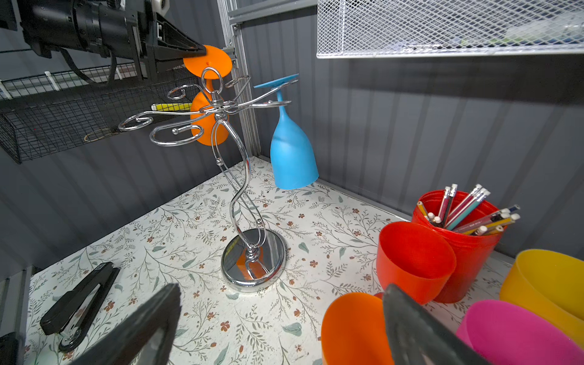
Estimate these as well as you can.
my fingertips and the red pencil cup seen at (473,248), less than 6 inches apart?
no
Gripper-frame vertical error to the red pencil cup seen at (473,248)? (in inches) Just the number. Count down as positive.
4.8
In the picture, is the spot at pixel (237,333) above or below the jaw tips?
below
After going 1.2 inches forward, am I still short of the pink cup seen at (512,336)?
yes
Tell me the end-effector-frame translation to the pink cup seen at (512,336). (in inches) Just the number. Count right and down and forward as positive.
9.0, 5.2, 2.0
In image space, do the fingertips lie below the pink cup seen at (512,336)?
no
